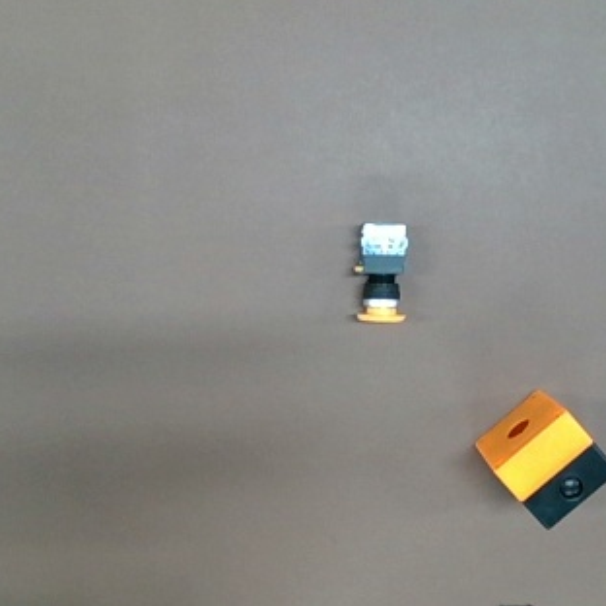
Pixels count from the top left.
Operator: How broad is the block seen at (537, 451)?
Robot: 9 cm.
